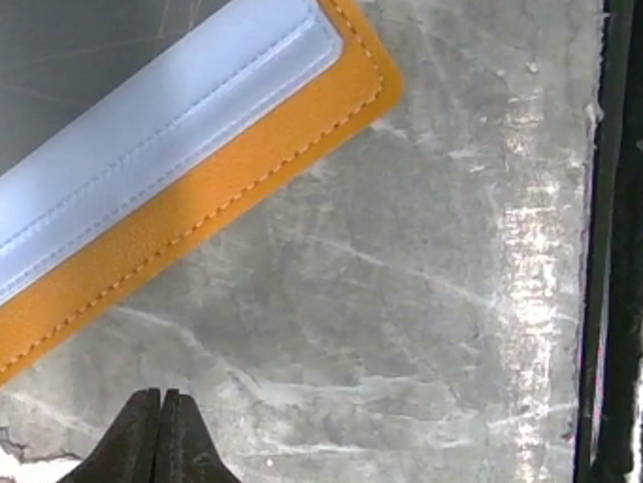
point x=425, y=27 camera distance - 15.5cm
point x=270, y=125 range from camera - 15.0cm
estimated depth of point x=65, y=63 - 14.0cm
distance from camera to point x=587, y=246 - 16.6cm
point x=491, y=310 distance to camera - 16.8cm
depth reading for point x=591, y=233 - 16.6cm
